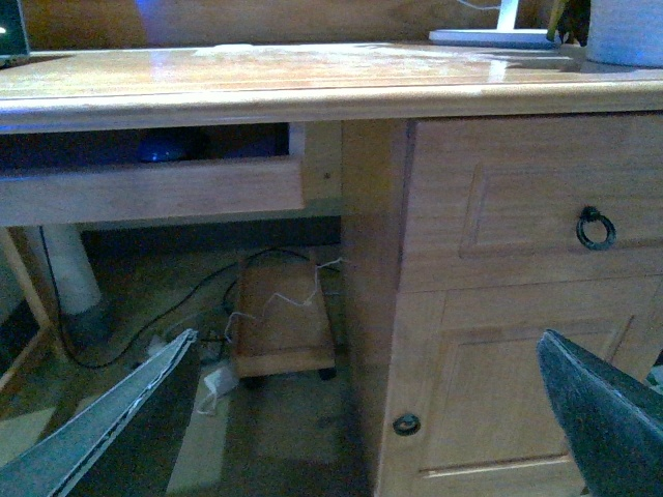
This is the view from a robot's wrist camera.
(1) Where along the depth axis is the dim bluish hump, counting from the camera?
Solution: 14.5 inches.
